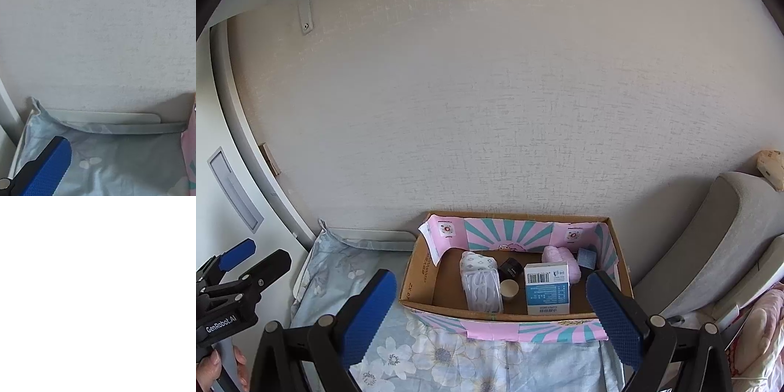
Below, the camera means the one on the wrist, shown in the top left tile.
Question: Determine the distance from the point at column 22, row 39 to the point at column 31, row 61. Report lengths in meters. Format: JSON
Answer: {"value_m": 0.042}

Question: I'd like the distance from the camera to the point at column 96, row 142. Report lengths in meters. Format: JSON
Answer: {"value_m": 0.427}

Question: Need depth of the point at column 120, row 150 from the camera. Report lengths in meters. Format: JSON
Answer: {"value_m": 0.406}

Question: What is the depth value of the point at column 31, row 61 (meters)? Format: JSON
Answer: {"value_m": 0.346}

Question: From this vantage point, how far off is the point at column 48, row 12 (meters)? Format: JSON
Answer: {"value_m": 0.282}

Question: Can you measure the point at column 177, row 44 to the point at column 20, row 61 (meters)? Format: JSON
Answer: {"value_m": 0.259}

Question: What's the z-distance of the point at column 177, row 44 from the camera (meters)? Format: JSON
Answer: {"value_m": 0.295}

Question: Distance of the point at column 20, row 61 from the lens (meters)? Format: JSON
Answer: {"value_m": 0.348}

